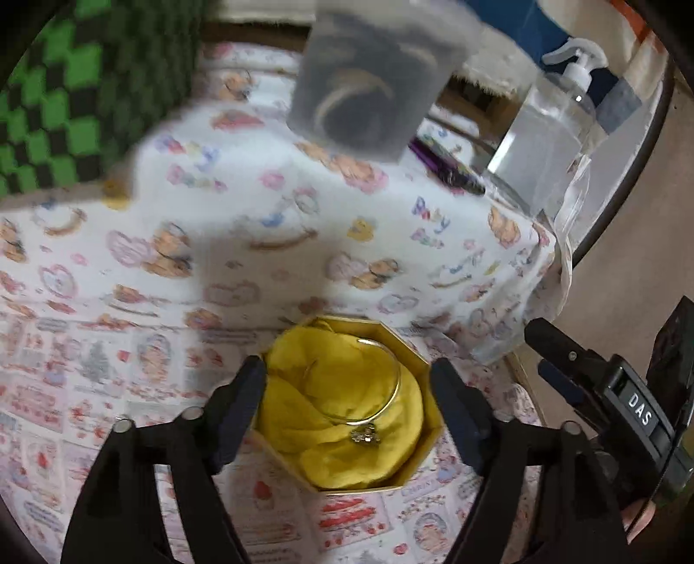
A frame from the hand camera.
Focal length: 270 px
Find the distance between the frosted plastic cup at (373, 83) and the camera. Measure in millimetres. About 99 mm.
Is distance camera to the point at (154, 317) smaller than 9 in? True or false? True.
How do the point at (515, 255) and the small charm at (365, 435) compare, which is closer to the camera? The small charm at (365, 435).
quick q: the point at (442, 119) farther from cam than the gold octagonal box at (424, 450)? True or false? True.
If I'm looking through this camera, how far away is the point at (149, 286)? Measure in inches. About 5.1 in.
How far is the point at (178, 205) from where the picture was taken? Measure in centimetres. About 10.2 cm.
